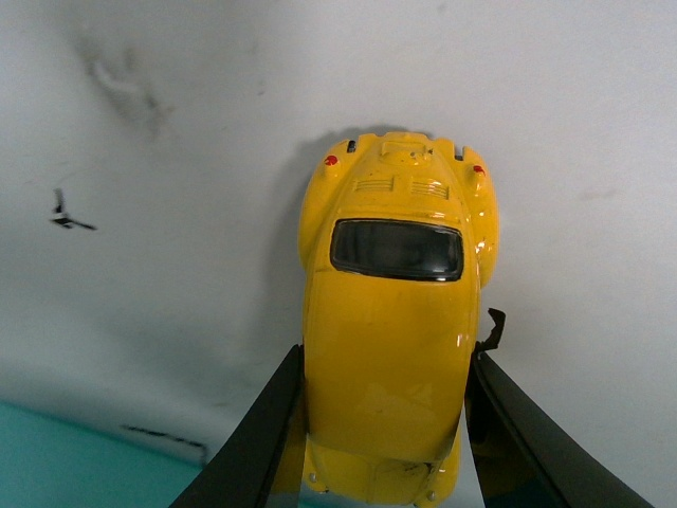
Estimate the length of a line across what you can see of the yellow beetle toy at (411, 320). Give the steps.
Actual size ≈ 3.4 cm
Opposite edges: (304, 301), (477, 333)
Size in pixels = √((477 − 304)² + (333 − 301)²) = 176 px
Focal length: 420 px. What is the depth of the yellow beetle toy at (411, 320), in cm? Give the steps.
Depth = focal length × actual size / size in pixels = 420 × 3.4 / 176 = 8.1 cm
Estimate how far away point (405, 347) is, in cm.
7.9
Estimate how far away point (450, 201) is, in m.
0.083
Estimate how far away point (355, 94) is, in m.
0.104
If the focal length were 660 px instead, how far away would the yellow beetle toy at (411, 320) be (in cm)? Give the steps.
Depth = focal length × actual size / size in pixels = 660 × 3.4 / 176 = 12.8 cm
